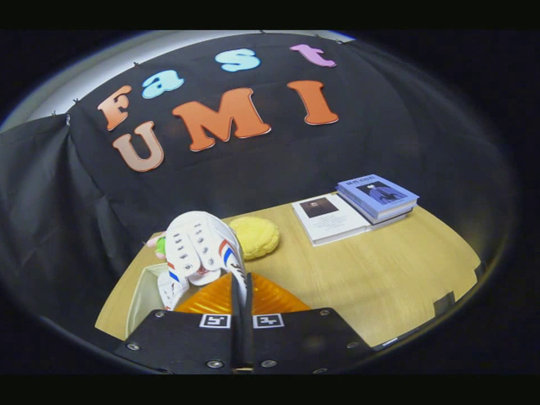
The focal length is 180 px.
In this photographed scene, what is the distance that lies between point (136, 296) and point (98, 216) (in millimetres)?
1092

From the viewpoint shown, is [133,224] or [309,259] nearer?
[309,259]

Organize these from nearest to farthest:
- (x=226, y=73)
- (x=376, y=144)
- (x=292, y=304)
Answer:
(x=292, y=304) → (x=226, y=73) → (x=376, y=144)

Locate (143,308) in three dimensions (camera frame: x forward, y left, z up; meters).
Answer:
(0.221, 0.222, -0.223)

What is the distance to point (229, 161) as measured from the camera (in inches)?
33.65

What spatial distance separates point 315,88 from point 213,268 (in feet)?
3.110

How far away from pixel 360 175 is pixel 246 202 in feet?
2.132

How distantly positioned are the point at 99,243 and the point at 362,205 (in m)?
1.477

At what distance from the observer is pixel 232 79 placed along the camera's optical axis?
0.668 meters

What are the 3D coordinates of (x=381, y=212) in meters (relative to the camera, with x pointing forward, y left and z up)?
(0.438, -0.308, -0.026)

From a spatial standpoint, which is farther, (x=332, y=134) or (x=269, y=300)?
(x=332, y=134)

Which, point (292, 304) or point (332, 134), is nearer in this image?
point (292, 304)

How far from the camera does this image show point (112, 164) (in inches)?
30.91

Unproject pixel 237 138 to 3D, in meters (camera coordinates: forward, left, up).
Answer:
(0.806, 0.143, 0.348)

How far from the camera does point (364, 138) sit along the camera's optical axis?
0.833 m

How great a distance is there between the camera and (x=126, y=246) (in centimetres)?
98.3

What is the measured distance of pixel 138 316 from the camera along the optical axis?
192mm

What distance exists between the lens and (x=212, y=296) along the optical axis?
9.7 centimetres

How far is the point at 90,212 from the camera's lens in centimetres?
78.0

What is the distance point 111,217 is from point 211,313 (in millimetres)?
1323

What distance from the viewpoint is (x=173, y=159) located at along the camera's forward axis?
0.823m

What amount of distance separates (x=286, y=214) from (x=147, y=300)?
0.590 m

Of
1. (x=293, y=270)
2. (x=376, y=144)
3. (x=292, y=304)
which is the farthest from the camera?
(x=376, y=144)
